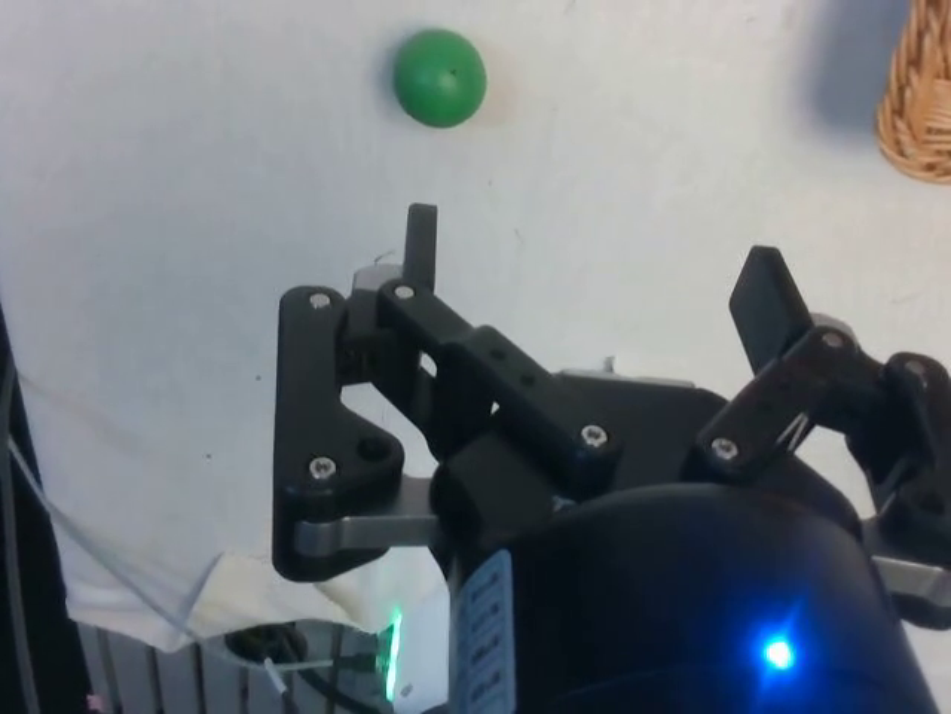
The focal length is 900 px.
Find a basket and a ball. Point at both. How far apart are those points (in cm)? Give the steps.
Basket: pixel (919, 91), depth ≈ 38.2 cm
Ball: pixel (439, 79), depth ≈ 40.9 cm
Difference in the image plane ≈ 20.3 cm
Depth difference = 40.9 - 38.2 = 2.7 cm
Straight-line distance = sqrt(difference in the image plane^2 + depth difference^2) = sqrt(20.3^2 + 2.7^2) = 20.5 cm
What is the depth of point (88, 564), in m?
0.718
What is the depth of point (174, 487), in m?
0.654
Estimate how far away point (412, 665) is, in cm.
68.5
